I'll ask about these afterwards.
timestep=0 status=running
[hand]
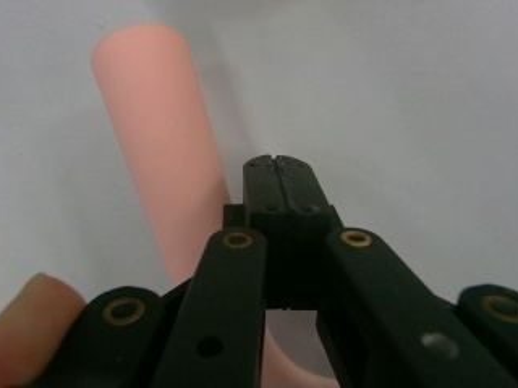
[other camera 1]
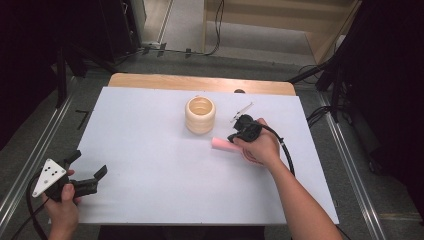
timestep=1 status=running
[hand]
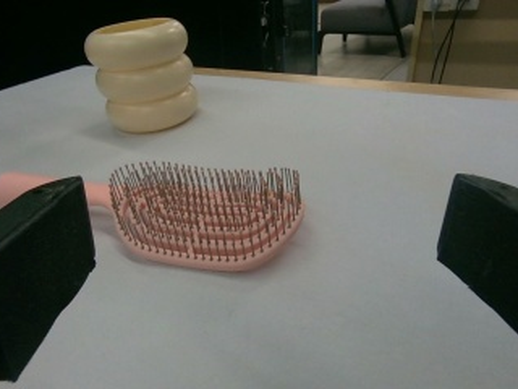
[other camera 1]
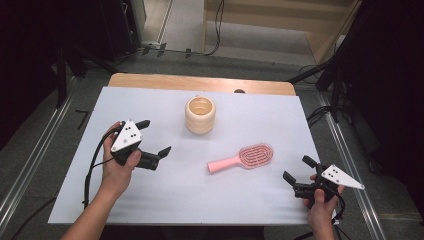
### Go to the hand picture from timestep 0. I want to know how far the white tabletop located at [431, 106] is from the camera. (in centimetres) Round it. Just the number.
12

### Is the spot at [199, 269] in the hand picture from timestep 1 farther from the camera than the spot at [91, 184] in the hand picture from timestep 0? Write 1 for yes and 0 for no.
1

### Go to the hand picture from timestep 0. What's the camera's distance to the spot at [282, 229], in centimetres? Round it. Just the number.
8

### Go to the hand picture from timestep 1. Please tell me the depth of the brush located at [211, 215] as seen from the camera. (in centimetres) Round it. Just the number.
21

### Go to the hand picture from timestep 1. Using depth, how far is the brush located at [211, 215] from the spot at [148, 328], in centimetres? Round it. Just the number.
7

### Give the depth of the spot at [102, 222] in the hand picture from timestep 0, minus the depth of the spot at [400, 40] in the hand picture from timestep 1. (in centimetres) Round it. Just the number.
-300

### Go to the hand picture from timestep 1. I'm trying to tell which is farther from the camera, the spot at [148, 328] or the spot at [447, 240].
spot at [148, 328]

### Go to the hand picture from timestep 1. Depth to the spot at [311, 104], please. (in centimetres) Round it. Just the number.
39

